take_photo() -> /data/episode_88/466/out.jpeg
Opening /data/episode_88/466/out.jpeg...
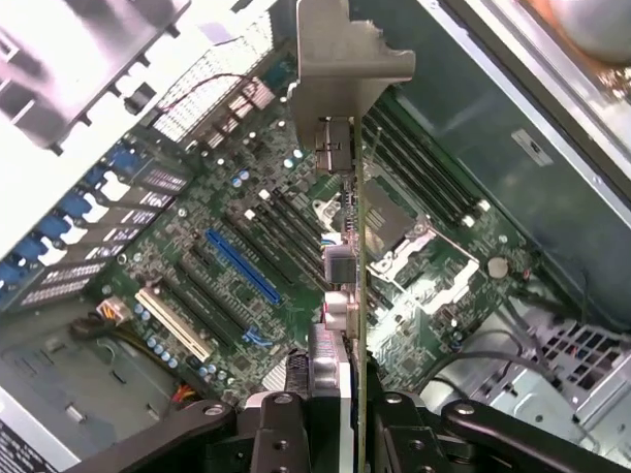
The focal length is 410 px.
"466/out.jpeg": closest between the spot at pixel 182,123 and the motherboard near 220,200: the spot at pixel 182,123
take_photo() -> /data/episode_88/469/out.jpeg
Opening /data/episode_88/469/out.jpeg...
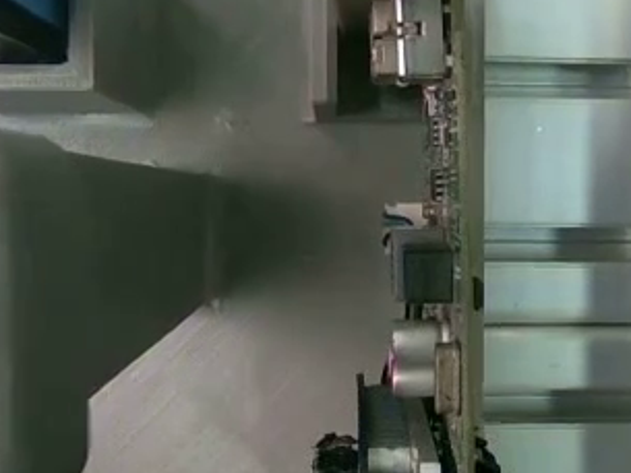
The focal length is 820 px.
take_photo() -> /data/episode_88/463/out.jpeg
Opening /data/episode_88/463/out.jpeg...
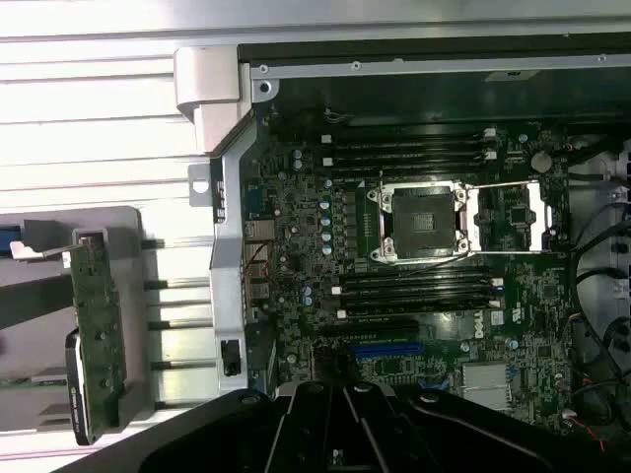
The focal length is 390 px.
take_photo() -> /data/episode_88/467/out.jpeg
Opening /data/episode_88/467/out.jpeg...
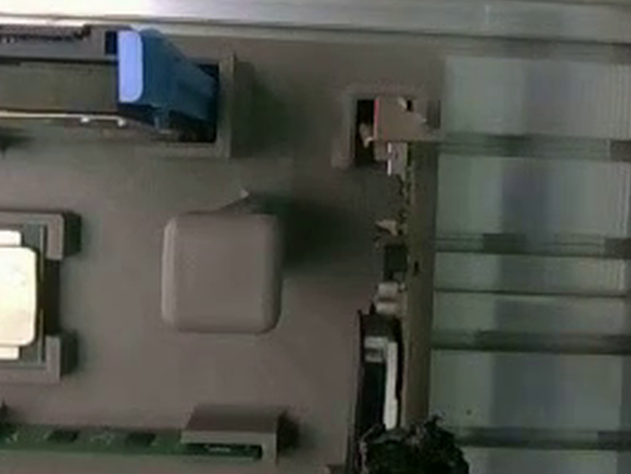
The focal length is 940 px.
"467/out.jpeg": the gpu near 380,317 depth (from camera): 12.3 inches
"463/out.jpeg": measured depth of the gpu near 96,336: 12.2 inches
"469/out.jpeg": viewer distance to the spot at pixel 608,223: 7.6 inches
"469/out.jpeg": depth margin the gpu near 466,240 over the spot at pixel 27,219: 2.4 inches
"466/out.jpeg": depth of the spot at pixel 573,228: 11.8 inches
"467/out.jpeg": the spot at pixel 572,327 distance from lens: 15.0 inches
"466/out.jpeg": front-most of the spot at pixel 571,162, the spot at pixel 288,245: the spot at pixel 571,162
